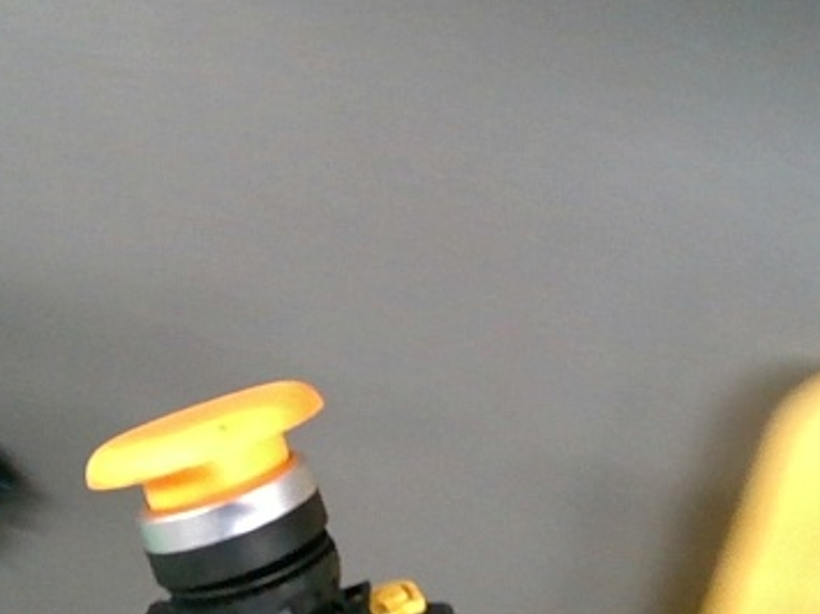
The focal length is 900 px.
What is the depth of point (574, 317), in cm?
35.5
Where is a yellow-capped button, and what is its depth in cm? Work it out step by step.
Location: (199, 455)
Opposite edges: (93, 489), (296, 425)
Span in the image = √((296 - 93)² + (489 - 425)²) = 213 px
Real span ≈ 3.3 cm
Depth = focal length · real span / span in the image = 900 · 3.3 / 213 = 13.9 cm
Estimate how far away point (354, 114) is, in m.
0.349
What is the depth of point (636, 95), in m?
0.338
